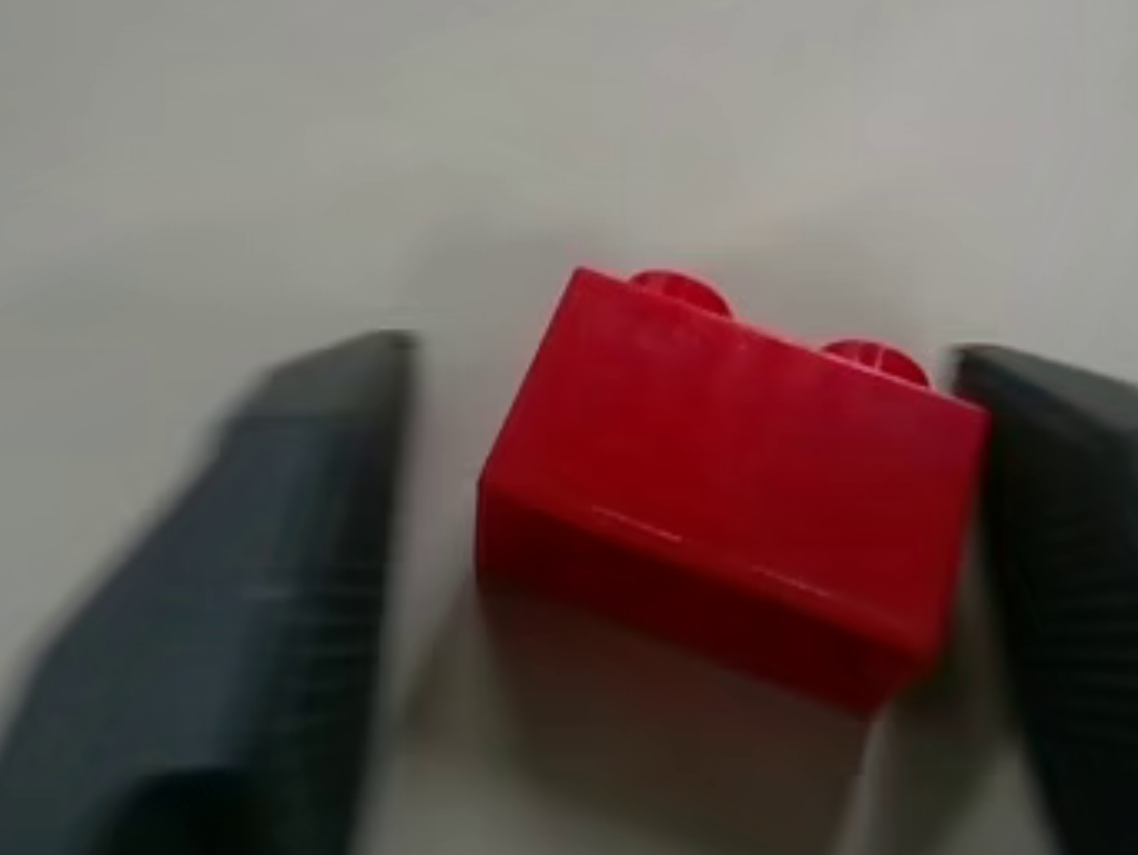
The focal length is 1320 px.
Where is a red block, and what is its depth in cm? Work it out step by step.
Position in the image: (730, 487)
Edge pixels: (515, 406), (959, 557)
Span in pixels = sqrt((959 - 515)**2 + (557 - 406)**2) = 469 px
Physical span ~ 3.1 cm
Distance = focal length * physical span / span in pixels = 1320 * 3.1 / 469 = 8.7 cm
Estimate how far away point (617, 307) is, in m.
0.10
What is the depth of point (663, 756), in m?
0.09
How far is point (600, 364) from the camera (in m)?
0.09
